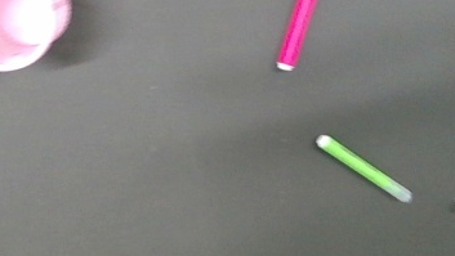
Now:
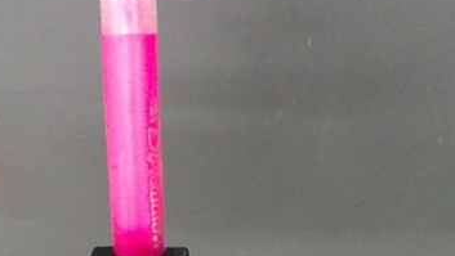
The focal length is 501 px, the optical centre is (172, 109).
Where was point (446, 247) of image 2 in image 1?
[333, 232]
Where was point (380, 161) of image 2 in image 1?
[245, 168]
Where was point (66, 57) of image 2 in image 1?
out of view
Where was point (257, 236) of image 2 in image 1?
out of view
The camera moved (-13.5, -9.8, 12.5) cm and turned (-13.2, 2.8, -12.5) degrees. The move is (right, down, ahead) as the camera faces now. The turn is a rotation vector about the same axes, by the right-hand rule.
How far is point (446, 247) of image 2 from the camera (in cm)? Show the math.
Match in image 1: (333, 232)
Lens distortion: small
Without the rotation = (333, 232) rotated by (13.2, -2.8, 12.5) degrees = (285, 142)
Parallax in x = 285 - 446 = -161 px
Pixels from centre = 285 - 172 = 113 px
Depth = (focal length * move right - pixels from centre * move ahead) / parallax = (501 * (-13.5) - 113 * 12.5) / (-161) = (-6763.5 - 1412.5) / (-161) = -8176 / (-161) = 50.8 cm
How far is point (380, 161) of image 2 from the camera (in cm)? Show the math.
Match in image 1: (245, 168)
Lens distortion: small
Without the rotation = (245, 168) rotated by (13.2, -2.8, 12.5) degrees = (218, 65)
Parallax in x = 218 - 380 = -162 px
Pixels from centre = 218 - 172 = 46 px
Depth = (focal length * move right - pixels from centre * move ahead) / parallax = (501 * (-13.5) - 46 * 12.5) / (-162) = (-6763.5 - 575) / (-162) = -7338.5 / (-162) = 45.3 cm
